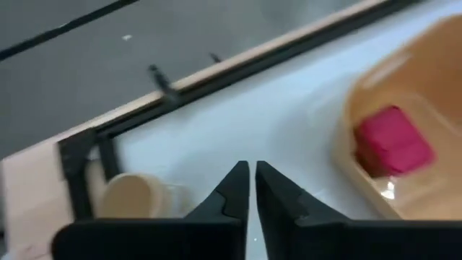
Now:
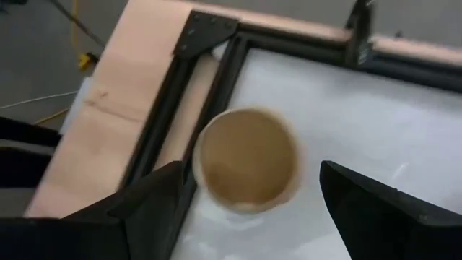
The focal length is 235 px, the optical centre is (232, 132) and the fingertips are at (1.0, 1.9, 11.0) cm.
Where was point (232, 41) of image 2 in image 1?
[100, 142]
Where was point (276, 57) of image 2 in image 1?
[133, 131]
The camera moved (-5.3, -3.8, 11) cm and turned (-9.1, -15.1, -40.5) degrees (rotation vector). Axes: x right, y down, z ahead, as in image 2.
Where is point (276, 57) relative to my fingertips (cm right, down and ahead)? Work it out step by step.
Match in image 1: (133, 131)
Lens distortion: small
Without the rotation = (133, 131) rotated by (9.1, 15.1, 40.5) degrees = (229, 56)
Shift in x = 229 − 276 = -47 px
Pixels from centre = 229 − 232 = -3 px
Depth = (focal length × move right − pixels from centre × move ahead) / shift = (235 × (-5.3) − (-3) × 11) / (-47) = (-1245.5 − (-33)) / (-47) = -1212.5 / (-47) = 25.8 cm
Right of the camera = (x − centre x) × depth / focal length = (276 − 232) × 25.8 / 235 = 4.8 cm
Down from the camera = (y − centre y) × depth / focal length = (57 − 132) × 25.8 / 235 = -8.2 cm
Offset = (right, down, depth) − fingertips = (4.8, -8.2, 25.8) − (1.0, 1.9, 11.0) = (3.8, -10.1, 14.8) cm
Would closing now pinch that exact spot? no
